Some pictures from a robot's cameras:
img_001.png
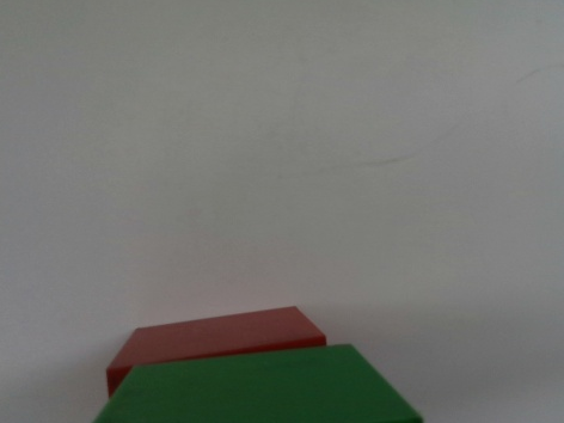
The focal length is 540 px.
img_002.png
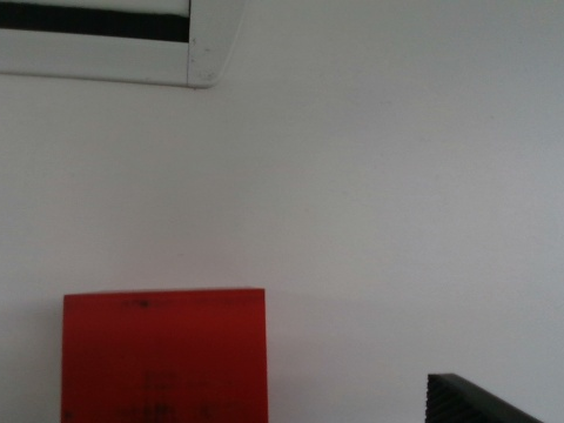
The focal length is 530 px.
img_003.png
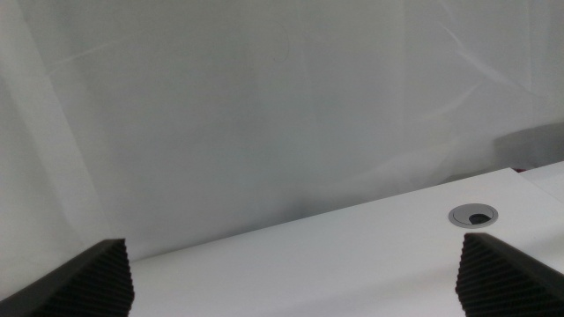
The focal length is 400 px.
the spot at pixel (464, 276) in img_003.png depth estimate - 11.7 cm
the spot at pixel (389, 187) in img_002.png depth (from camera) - 18.1 cm
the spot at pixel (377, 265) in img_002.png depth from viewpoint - 18.0 cm
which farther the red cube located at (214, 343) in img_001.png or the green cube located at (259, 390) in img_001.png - The red cube
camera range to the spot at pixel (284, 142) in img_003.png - 59.4 cm
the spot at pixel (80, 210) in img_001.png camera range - 16.7 cm
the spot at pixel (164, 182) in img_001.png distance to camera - 16.5 cm
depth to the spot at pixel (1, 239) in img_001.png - 16.9 cm
